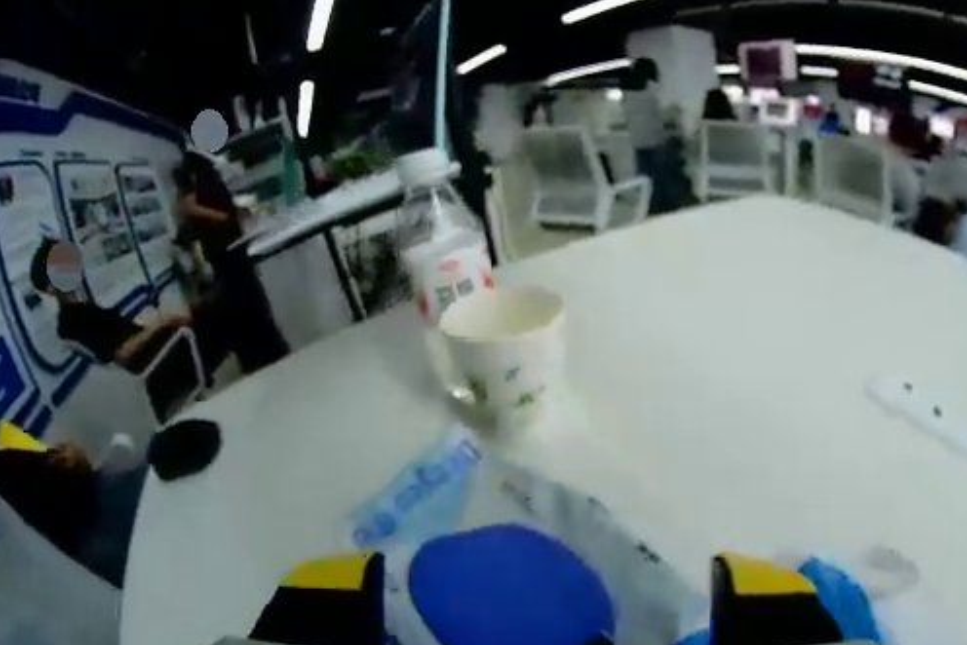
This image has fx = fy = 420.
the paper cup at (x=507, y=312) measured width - 6.2 cm
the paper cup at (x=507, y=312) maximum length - 8.7 cm
